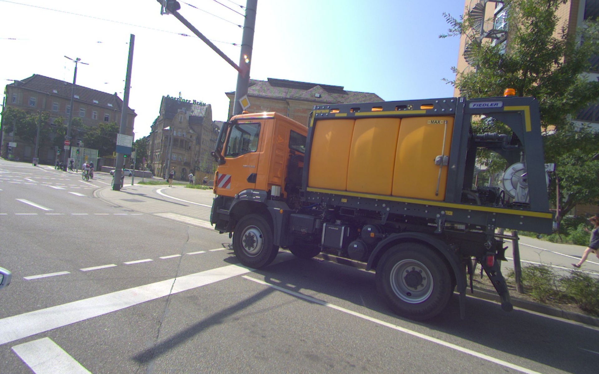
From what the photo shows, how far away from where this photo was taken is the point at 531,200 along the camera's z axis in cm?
404

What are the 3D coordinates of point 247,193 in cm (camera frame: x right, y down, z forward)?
(-106, -3, 612)

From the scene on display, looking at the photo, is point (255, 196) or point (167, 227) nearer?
point (255, 196)

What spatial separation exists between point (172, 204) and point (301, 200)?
38.7ft

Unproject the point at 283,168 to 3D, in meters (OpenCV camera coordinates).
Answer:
(-0.35, -0.53, 6.22)

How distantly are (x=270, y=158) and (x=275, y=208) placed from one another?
945 mm

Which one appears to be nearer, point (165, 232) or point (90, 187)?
point (165, 232)

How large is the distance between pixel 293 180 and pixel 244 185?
3.24 feet

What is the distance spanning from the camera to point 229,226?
6.98 meters

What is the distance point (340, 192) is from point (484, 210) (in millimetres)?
2034

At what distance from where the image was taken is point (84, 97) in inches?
3003

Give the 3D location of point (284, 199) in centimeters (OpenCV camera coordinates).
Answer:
(-31, 8, 615)

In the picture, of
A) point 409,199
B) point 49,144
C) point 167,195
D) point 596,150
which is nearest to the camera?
point 409,199

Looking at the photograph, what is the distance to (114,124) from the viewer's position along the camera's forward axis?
71.5 metres

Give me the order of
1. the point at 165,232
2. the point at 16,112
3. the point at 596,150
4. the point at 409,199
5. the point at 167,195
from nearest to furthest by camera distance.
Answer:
the point at 409,199 < the point at 596,150 < the point at 165,232 < the point at 167,195 < the point at 16,112

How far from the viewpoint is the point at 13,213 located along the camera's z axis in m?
8.72

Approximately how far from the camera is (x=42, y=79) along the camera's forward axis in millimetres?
72371

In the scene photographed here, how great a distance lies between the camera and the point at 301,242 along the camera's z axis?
647cm

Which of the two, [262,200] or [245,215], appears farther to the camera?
[245,215]

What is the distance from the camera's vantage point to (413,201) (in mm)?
4399

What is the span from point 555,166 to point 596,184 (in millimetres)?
20526

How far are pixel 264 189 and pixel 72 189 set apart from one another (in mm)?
18312

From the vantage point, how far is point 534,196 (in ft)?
12.9
